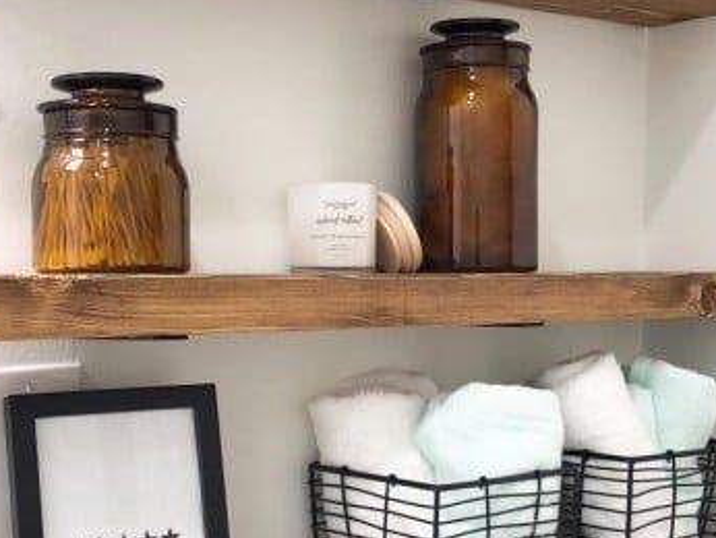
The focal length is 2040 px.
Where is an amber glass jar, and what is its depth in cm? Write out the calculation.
Location: (476, 150)
Edges: (472, 19), (479, 270)
Size in the image = sqrt((479 - 472)**2 + (270 - 19)**2) = 251 px
Physical size ~ 16.8 cm
Depth = focal length * physical size / size in the image = 2040 * 16.8 / 251 = 136.5 cm
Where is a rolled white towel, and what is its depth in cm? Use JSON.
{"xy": [377, 503], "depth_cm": 132.2}
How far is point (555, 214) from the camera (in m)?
1.525
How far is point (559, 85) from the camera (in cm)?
152.8
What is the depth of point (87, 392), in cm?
123.7
